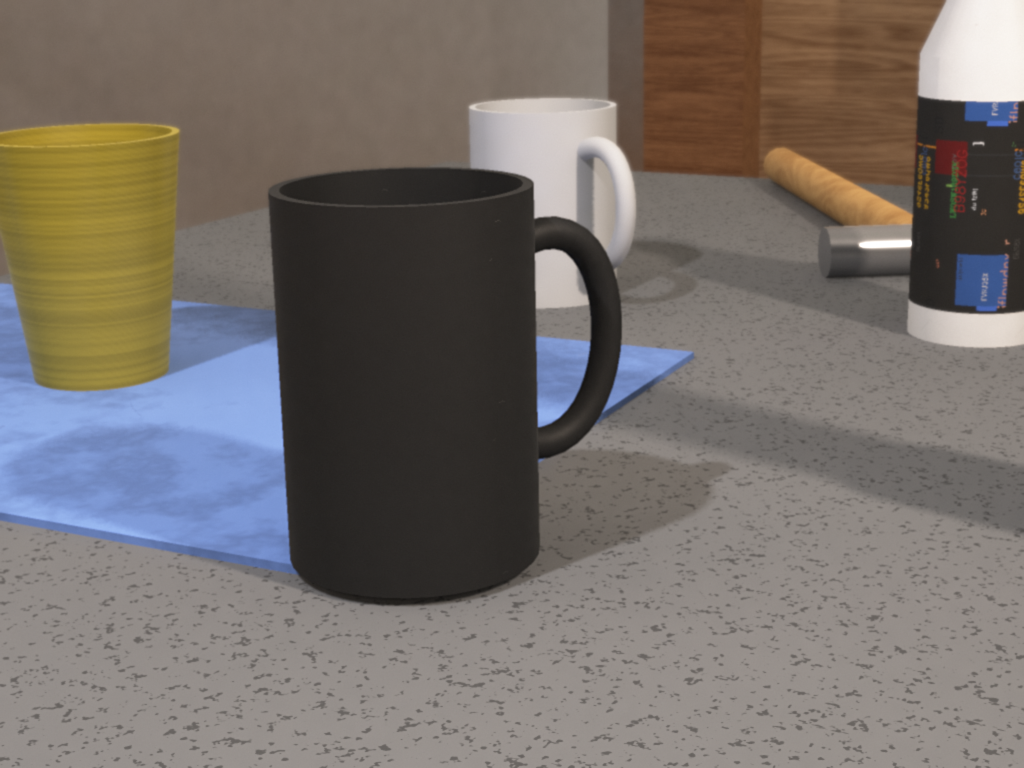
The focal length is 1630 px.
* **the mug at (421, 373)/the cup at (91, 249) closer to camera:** mug
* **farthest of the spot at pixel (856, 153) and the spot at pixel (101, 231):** spot at pixel (856, 153)
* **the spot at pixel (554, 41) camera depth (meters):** 5.406
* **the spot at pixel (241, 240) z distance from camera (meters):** 1.003
